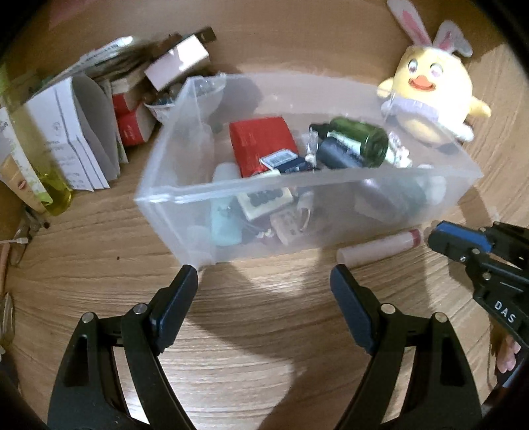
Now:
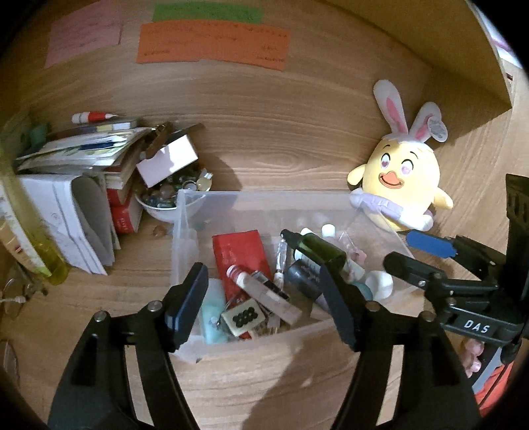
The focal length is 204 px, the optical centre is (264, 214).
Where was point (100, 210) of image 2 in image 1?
[104, 115]
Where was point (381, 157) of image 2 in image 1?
[407, 64]
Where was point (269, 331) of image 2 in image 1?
[299, 218]
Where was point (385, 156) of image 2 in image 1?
[412, 63]
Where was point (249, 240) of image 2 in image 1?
[273, 127]
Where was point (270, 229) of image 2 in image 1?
[298, 125]
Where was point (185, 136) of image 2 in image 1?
[194, 37]
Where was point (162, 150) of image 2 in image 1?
[171, 51]
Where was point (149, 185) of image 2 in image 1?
[158, 89]
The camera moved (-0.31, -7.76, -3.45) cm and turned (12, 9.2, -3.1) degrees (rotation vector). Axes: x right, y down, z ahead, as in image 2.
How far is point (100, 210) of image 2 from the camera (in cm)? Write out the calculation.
Match in image 1: (104, 115)
Lens distortion: too large to triangulate
Depth by eye ≈ 16.7 cm
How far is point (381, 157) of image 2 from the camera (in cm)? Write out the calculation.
Match in image 1: (407, 64)
Lens distortion: too large to triangulate
Depth by eye ≈ 31.0 cm
